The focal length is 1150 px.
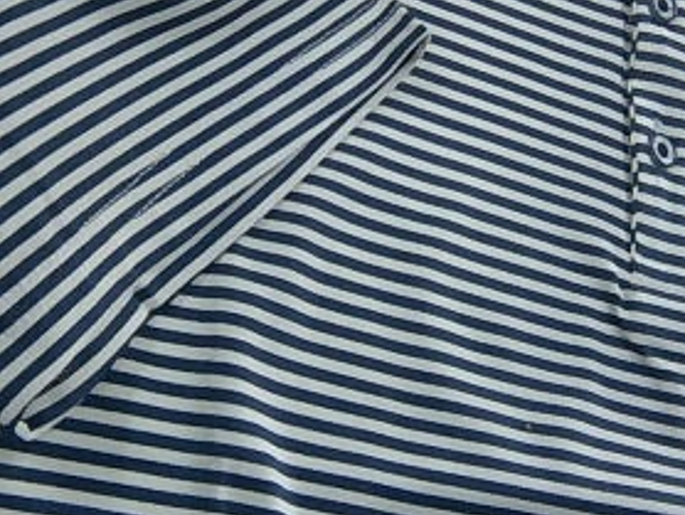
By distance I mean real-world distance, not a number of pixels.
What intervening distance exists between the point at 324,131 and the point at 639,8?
130 mm

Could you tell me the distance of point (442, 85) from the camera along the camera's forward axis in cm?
33.3

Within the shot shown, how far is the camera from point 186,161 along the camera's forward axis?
11.20 inches

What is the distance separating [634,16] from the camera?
37.0 centimetres

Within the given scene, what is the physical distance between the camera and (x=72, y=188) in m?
0.27

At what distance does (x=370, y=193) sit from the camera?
12.20 inches

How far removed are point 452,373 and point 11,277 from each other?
0.391 feet

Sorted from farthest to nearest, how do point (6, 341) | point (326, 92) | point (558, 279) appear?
1. point (558, 279)
2. point (326, 92)
3. point (6, 341)

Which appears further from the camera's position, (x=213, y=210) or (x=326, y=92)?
(x=326, y=92)

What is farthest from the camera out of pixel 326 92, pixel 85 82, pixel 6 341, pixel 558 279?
pixel 558 279

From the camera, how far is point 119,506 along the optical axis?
26.5cm

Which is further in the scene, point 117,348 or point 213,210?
point 213,210

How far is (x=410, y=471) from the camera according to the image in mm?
298

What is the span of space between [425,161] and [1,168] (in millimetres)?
119

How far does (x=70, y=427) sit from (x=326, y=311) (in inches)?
2.77

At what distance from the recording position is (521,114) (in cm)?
34.5

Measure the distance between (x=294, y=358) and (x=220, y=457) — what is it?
3.1cm

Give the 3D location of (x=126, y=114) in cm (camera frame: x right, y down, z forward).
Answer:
(-5.3, -3.5, 27.9)

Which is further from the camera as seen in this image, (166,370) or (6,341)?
(166,370)

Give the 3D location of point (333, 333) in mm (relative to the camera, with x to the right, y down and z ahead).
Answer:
(-2, 19, 296)

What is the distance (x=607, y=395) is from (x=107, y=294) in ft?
0.49

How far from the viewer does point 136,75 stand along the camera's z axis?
11.15 inches

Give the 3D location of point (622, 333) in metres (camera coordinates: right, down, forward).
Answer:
(0.081, 0.022, 0.339)
